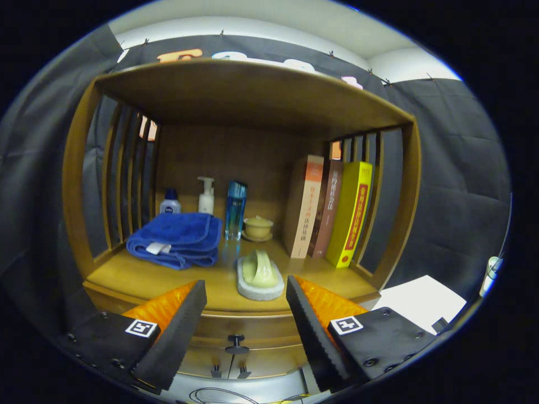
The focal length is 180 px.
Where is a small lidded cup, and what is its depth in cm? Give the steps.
Location: (258, 226)
Edge pixels: (244, 227), (271, 230)
Size in the image = sqrt((271 - 244)^2 + (230 - 227)^2) = 27 px
True size: about 7.6 cm
Distance from the camera = focal length * true size / size in the image = 180 * 7.6 / 27 = 50.7 cm
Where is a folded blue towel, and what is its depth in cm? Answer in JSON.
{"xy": [177, 240], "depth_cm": 34.4}
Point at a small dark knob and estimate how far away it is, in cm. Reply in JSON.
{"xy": [236, 343], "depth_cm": 23.2}
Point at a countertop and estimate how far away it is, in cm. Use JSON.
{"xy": [147, 278], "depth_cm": 27.4}
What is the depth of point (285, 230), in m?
0.535
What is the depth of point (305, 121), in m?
0.388
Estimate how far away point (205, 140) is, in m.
0.518
